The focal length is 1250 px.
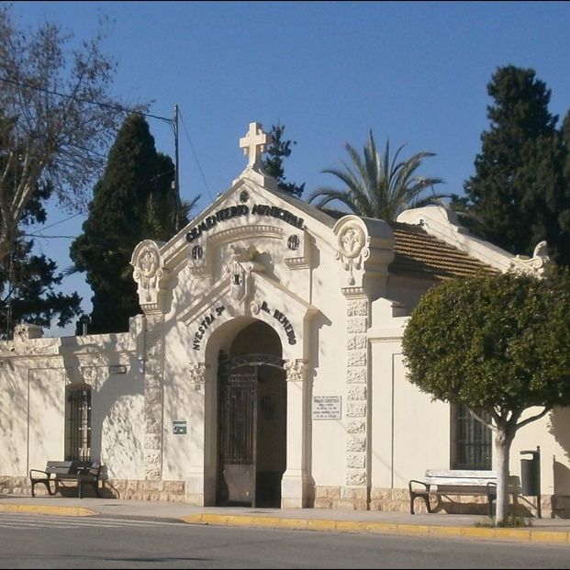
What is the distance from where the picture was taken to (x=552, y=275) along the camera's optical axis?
2036cm

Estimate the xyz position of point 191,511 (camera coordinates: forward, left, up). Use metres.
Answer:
(24.44, 1.83, -4.44)

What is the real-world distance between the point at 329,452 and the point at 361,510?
4.70 feet

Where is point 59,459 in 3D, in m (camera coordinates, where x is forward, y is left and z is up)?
(29.42, 5.32, -4.11)

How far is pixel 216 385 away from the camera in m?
26.7

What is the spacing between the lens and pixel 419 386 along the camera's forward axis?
20812 millimetres

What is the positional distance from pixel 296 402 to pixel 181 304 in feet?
13.2

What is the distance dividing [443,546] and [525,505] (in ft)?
18.3

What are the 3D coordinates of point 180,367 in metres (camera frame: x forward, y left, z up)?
(27.25, 2.28, -1.80)

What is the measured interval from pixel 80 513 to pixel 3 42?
11225 millimetres

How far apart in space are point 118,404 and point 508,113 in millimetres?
14010

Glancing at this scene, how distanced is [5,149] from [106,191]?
12.0 m

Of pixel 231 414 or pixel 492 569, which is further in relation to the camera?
pixel 231 414

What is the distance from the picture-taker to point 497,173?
34719mm

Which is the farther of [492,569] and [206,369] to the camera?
[206,369]

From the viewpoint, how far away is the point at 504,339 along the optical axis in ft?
64.8

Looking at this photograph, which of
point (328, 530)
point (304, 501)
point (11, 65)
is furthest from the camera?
point (11, 65)

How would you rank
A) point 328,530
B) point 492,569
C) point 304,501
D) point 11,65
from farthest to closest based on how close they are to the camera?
point 11,65 > point 304,501 > point 328,530 > point 492,569

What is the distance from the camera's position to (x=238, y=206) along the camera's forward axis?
26219 mm

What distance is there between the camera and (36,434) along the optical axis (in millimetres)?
30078

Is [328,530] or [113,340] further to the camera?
[113,340]

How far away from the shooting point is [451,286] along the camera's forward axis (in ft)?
67.2

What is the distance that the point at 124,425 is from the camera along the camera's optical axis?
28219 millimetres
